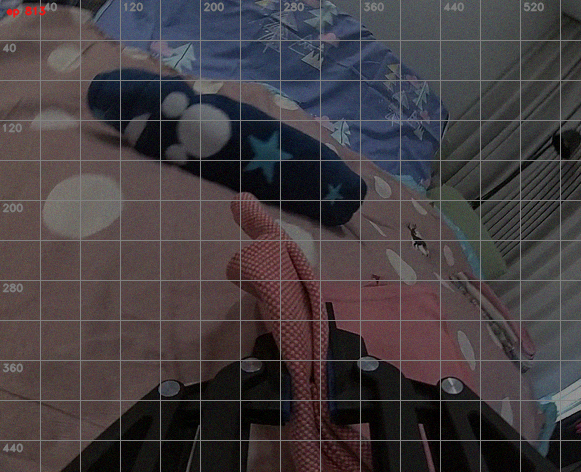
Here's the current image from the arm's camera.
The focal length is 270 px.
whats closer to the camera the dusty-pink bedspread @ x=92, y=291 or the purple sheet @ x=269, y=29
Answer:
dusty-pink bedspread
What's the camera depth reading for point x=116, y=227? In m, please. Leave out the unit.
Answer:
0.171
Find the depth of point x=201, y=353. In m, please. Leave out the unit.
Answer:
0.154
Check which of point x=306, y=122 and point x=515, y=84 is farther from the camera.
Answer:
point x=515, y=84
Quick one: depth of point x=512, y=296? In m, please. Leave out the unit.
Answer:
0.989
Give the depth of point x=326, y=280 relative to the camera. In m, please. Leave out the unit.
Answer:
0.265
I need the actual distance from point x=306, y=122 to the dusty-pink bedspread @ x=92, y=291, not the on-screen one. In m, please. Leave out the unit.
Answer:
0.562
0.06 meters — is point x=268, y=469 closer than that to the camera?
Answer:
No
